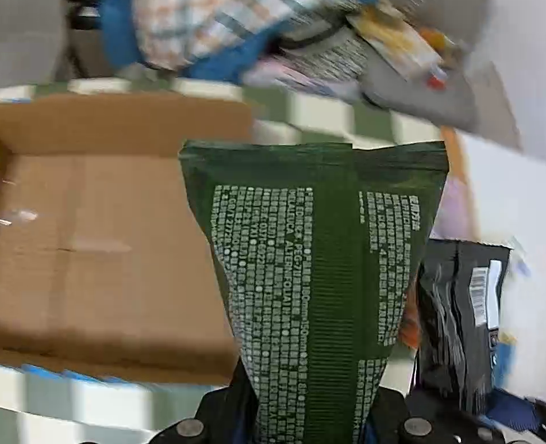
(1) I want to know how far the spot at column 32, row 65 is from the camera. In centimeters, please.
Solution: 78.7 centimeters
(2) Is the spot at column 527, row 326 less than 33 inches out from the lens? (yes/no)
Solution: Yes
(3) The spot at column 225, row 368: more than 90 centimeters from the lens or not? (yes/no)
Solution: No
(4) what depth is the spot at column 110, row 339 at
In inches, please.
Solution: 14.0 inches
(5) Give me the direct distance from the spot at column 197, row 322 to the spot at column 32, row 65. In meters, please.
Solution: 0.955 meters
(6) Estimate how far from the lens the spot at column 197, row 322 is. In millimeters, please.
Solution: 384 millimeters
